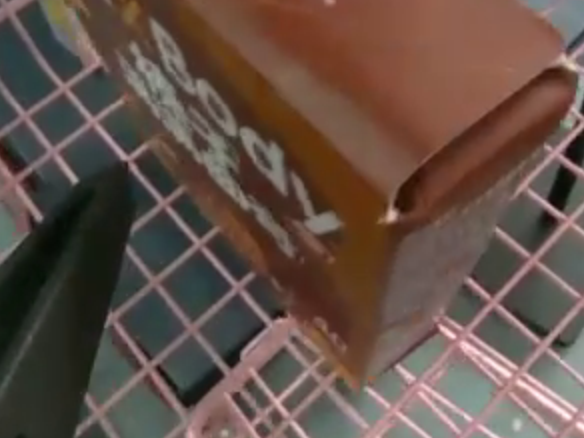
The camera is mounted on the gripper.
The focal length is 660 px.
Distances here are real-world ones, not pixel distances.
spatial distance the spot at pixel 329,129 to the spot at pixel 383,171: 1 centimetre
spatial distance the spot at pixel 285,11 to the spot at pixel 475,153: 4 centimetres
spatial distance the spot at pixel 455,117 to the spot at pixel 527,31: 2 centimetres
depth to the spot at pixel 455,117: 11 centimetres
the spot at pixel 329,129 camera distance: 10 centimetres
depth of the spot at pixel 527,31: 11 centimetres
